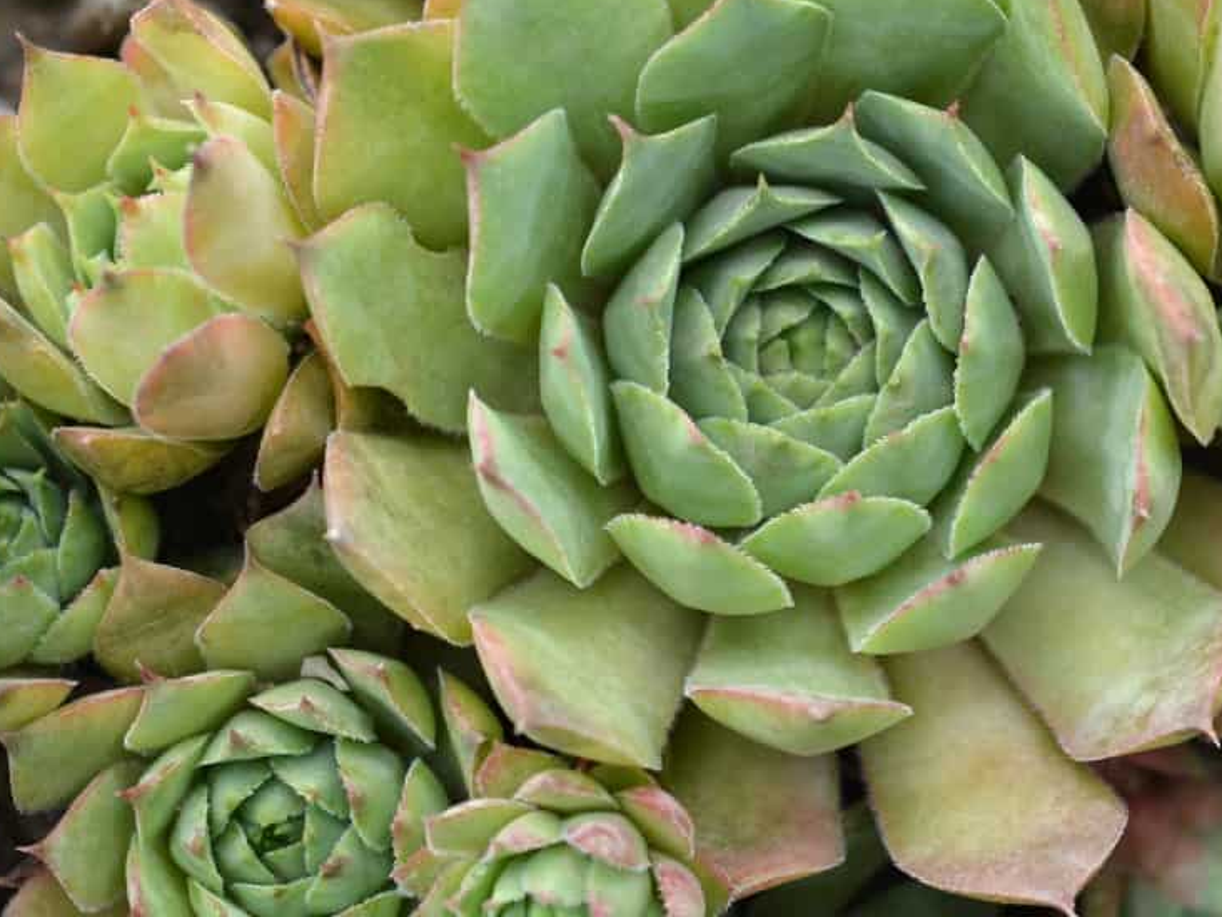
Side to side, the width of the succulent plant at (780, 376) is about 0.10 m.
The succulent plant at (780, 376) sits 0.27 m from the camera.
